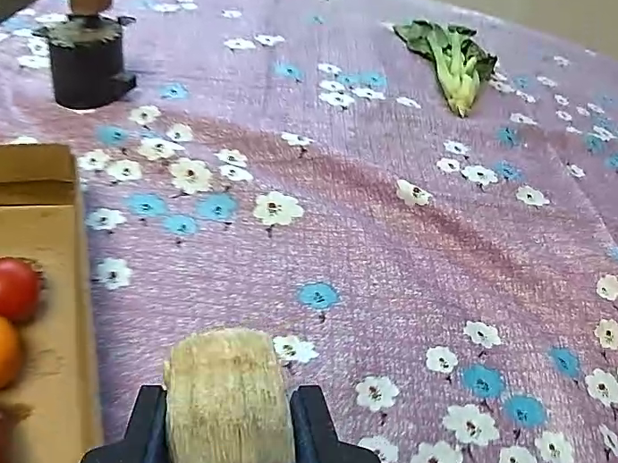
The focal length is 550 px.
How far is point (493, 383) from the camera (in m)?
0.244
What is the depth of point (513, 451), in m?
0.218
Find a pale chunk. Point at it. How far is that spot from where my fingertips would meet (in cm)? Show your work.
Where the fingertips would meet: pixel (228, 404), depth ≈ 13.1 cm
Pale chunk: pixel (229, 412), depth ≈ 10.3 cm
Ahead = object depth - fingertip depth = 10.3 - 13.1 = -2.8 cm
Right of the fingertips ≈ 0.0 cm
Down from the fingertips ≈ -0.6 cm
Distance = sqrt(ahead^2 + right^2 + down^2) = sqrt((-2.8)^2 + 0.0^2 + (-0.6)^2) = 2.9 cm
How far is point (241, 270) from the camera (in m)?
0.286
